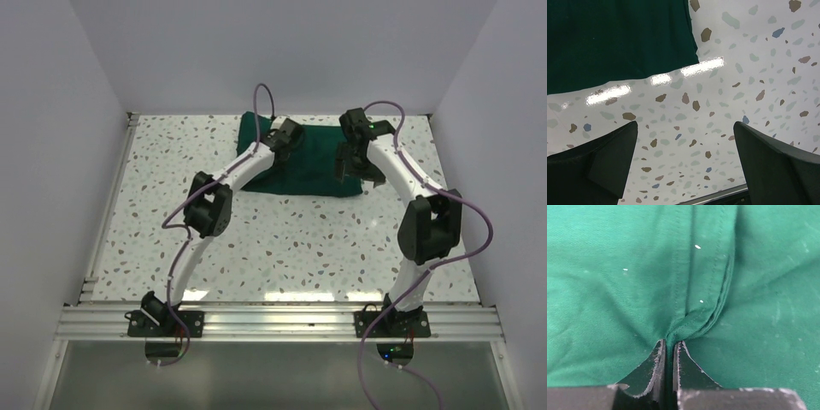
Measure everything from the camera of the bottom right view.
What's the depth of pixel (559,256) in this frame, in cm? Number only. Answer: 14.6
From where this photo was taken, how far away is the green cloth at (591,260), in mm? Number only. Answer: 145
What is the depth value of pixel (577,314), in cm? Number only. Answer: 14.5
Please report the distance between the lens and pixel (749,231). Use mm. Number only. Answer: 142
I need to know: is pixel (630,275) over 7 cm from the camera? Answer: Yes
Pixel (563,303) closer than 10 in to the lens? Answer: Yes
